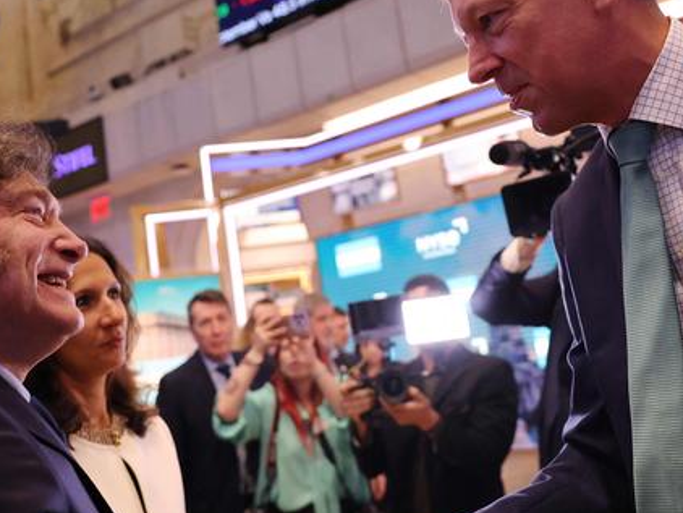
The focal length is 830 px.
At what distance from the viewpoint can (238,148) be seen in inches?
180

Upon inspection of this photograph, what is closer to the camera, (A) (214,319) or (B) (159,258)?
(A) (214,319)

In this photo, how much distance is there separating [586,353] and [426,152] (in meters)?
2.26

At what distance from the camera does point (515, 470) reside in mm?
4710

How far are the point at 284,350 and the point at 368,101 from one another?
389 cm

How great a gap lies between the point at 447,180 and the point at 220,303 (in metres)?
2.01

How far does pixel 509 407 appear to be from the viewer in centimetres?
339

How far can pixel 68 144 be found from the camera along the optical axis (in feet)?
29.1

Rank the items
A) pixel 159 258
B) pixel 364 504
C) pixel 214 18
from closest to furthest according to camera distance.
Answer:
pixel 364 504 → pixel 159 258 → pixel 214 18

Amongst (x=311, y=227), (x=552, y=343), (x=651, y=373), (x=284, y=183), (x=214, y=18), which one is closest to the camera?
(x=651, y=373)

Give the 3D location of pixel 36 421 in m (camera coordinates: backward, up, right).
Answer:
(-1.19, -0.24, -0.44)

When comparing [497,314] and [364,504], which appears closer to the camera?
[497,314]

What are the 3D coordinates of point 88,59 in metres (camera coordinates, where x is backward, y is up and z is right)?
(-9.57, 2.32, -2.98)

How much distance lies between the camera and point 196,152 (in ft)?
25.7

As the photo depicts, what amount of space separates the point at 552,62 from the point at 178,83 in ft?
23.1

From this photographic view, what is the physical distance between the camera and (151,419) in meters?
2.32

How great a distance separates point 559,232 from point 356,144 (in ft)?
9.63

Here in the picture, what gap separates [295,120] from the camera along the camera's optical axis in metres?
7.20

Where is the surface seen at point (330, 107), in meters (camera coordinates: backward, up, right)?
(-7.01, 1.26, -0.09)

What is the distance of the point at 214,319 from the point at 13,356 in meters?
2.51

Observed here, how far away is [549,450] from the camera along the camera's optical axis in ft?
8.51

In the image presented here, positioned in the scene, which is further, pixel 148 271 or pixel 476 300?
pixel 148 271

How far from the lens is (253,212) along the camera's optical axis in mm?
7754
